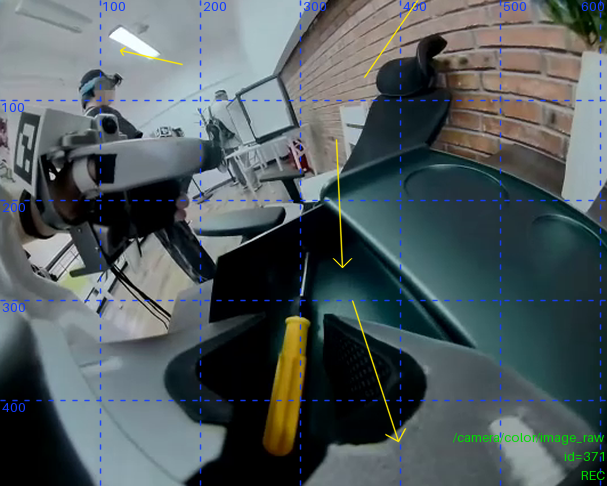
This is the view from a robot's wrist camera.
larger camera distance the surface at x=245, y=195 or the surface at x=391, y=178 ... the surface at x=245, y=195
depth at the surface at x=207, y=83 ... 225.7 cm
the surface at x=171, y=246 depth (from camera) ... 86.7 cm
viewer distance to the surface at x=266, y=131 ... 124.5 cm
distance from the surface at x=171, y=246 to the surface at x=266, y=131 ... 113.4 cm
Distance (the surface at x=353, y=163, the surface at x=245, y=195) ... 240.2 cm
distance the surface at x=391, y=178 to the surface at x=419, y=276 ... 9.9 cm
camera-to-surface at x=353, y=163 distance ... 66.6 cm
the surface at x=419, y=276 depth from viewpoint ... 7.0 cm
